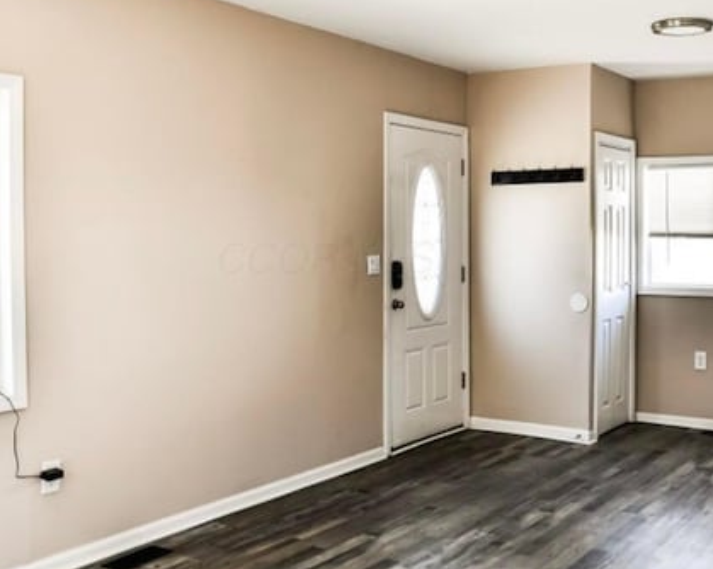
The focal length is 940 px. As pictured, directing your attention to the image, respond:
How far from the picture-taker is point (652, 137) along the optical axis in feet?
22.4

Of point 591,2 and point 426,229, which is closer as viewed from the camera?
point 591,2

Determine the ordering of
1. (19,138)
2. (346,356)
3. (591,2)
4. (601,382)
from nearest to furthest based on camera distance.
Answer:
(19,138) → (591,2) → (346,356) → (601,382)

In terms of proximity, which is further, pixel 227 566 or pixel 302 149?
pixel 302 149

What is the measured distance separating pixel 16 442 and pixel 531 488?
2.78 m

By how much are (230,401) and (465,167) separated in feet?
8.96

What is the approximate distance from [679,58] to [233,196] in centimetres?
315

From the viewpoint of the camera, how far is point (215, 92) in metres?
4.42

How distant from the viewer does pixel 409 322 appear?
597cm

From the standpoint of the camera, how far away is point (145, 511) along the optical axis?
415cm

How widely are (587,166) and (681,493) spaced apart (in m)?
2.16

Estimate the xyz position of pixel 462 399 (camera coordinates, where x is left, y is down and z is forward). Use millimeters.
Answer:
(-734, 800, 6595)

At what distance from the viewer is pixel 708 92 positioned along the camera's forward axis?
21.7ft

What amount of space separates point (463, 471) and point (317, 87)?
2.33m

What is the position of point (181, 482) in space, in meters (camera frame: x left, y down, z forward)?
(0.81, 0.91, 4.32)

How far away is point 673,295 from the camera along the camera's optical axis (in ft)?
22.2

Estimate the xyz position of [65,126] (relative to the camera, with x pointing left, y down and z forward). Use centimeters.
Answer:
(117, -63, 371)

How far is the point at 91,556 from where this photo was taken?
3.88 m

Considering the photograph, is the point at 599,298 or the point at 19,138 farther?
the point at 599,298

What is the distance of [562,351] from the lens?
247 inches

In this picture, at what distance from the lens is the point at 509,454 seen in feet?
19.3

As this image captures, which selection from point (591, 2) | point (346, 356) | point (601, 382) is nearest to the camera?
point (591, 2)

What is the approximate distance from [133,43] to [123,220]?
0.77m
